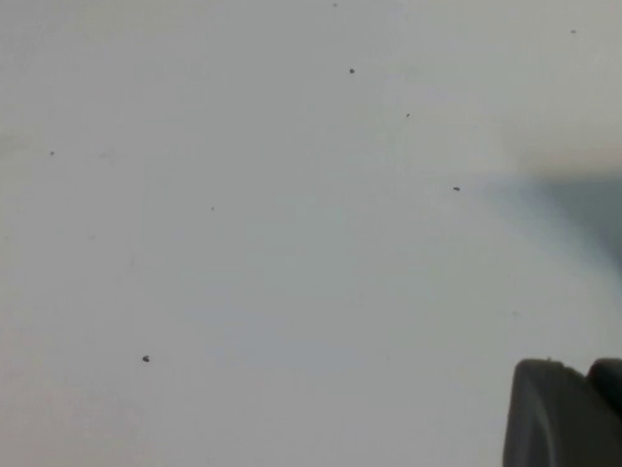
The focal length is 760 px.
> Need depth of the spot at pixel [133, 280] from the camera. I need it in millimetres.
Approximately 292 mm
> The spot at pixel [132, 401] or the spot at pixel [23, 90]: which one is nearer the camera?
The spot at pixel [132, 401]
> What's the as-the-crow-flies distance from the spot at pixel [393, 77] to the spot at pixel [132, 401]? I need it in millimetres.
Approximately 212 mm
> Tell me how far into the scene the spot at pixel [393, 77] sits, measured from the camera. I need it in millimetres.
Approximately 384 mm
